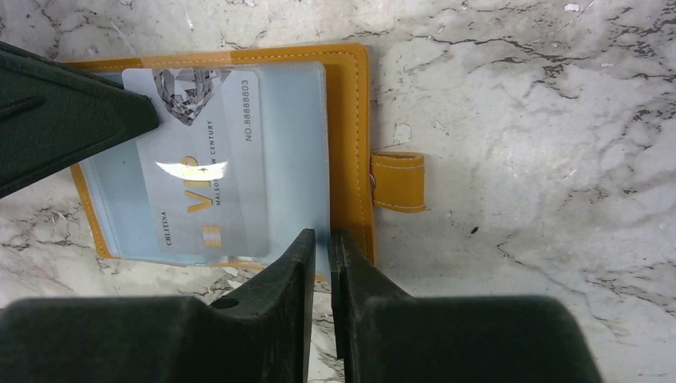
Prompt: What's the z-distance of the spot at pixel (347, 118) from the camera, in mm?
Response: 133 millimeters

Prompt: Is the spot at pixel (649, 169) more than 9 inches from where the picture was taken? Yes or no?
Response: no

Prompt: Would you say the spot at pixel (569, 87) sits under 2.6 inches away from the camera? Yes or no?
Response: no

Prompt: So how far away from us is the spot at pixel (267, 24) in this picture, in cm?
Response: 13 centimeters

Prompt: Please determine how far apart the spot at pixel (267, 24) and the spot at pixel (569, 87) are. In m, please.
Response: 0.11 meters

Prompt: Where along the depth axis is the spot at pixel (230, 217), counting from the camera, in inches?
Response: 6 inches

